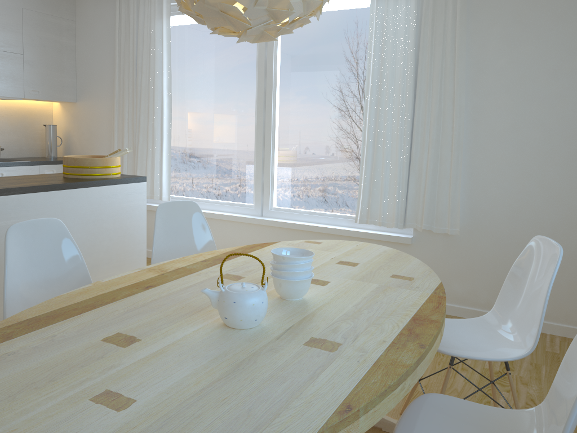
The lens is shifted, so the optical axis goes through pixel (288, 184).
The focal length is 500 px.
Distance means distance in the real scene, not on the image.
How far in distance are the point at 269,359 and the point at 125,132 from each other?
4125mm

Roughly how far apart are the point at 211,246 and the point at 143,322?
1380mm

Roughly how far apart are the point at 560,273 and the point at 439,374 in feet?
3.99

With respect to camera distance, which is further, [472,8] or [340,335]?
[472,8]

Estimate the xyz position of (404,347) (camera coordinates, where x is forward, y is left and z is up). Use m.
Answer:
(1.34, -0.31, -0.44)

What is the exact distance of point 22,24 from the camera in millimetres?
4767

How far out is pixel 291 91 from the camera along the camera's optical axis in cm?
424

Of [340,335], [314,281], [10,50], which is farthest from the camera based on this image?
[10,50]

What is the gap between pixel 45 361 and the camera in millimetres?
1196

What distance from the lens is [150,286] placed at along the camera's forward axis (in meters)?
1.80

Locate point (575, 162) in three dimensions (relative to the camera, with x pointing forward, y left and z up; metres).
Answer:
(3.21, -1.85, 0.14)

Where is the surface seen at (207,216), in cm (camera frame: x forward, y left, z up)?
(459, 74, -29)

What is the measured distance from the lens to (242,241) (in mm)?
4487

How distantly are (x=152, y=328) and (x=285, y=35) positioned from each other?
329cm

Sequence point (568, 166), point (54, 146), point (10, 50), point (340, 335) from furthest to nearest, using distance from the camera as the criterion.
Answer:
1. point (54, 146)
2. point (10, 50)
3. point (568, 166)
4. point (340, 335)

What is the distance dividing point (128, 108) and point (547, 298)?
416 cm

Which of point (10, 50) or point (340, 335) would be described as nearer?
point (340, 335)

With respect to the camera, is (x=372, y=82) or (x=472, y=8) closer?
(x=472, y=8)

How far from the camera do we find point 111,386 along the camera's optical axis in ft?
3.58

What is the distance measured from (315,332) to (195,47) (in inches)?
150

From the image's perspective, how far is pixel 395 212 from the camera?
3638mm

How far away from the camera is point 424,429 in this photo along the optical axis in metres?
1.42

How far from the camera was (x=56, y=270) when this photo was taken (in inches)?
84.1
